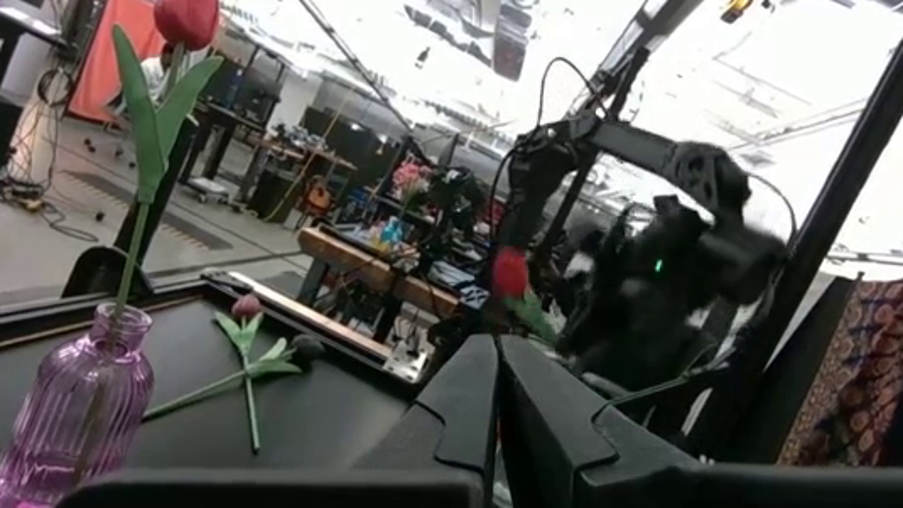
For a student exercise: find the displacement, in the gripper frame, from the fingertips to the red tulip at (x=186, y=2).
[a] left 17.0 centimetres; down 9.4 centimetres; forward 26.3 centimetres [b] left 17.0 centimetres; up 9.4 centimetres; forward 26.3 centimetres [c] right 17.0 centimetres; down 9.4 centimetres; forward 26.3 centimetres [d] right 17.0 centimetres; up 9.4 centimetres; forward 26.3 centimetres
[b]
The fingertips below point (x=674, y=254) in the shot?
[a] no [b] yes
[b]
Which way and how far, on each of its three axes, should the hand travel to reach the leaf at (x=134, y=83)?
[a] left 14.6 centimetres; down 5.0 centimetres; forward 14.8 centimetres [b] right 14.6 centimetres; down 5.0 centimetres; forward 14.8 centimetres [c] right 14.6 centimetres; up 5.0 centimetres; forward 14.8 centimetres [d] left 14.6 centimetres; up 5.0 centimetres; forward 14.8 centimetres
[d]
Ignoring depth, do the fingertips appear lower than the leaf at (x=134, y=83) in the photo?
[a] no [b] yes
[b]
